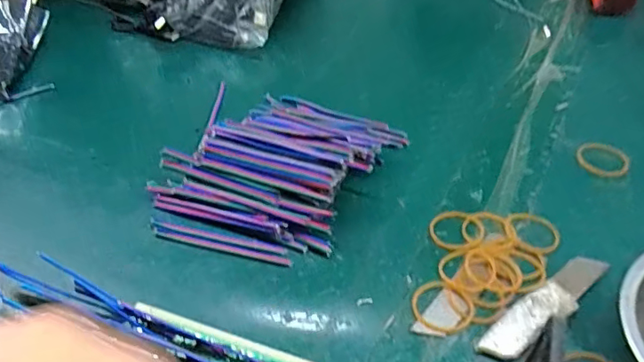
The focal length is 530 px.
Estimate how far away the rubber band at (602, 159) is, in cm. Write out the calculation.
Endpoints: (575, 156), (630, 167)
Real size ≈ 4.0 cm
Size in the image = √((630 - 575)² + (167 - 156)²) = 56 px
Depth = focal length × real size / size in the image = 530 × 4.0 / 56 = 37.9 cm
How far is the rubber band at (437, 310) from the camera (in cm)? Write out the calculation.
Endpoints: (413, 322), (468, 322)
Real size ≈ 3.1 cm
Size in the image = 468 - 413 = 55 px
Depth = focal length × real size / size in the image = 530 × 3.1 / 55 = 29.9 cm
